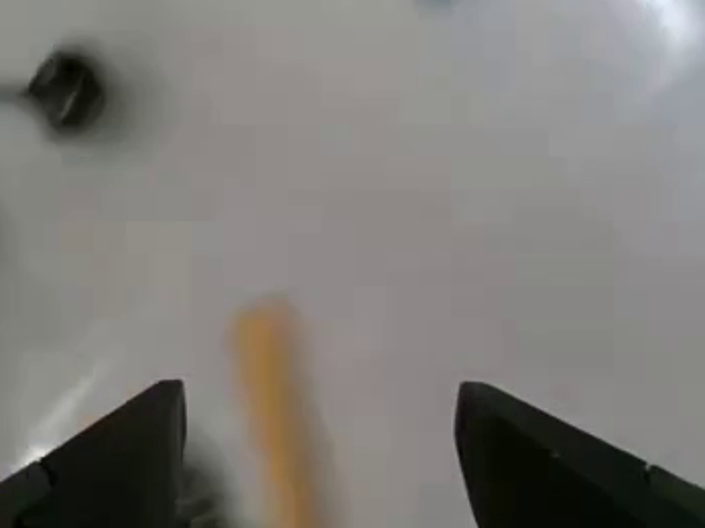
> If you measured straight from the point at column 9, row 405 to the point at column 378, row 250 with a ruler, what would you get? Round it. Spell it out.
eighteen centimetres
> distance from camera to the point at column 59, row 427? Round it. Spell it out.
twenty-seven centimetres
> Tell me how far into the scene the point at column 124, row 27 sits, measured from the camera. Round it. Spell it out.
twenty-four centimetres
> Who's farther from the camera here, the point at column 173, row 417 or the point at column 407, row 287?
the point at column 407, row 287
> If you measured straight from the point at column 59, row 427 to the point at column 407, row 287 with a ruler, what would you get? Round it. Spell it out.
sixteen centimetres
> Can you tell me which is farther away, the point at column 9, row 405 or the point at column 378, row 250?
the point at column 9, row 405
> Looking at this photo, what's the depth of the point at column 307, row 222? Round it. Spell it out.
twenty-three centimetres
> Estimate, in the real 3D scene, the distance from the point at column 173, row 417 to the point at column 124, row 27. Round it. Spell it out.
twenty centimetres
